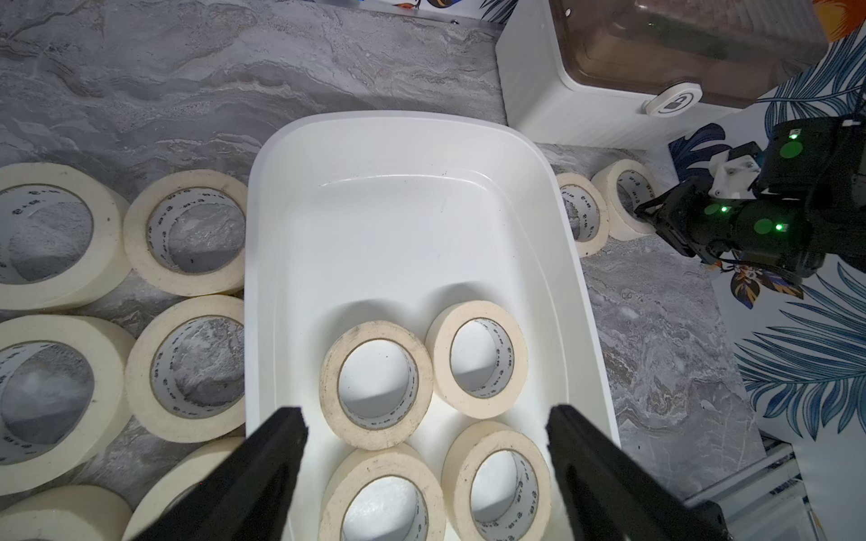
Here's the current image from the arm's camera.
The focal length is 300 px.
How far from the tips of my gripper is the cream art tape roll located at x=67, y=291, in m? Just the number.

0.329

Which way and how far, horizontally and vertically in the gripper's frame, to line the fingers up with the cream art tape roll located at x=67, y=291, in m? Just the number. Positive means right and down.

(-0.291, 0.049)

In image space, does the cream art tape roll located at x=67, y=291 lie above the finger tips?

yes

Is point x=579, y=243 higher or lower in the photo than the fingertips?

higher

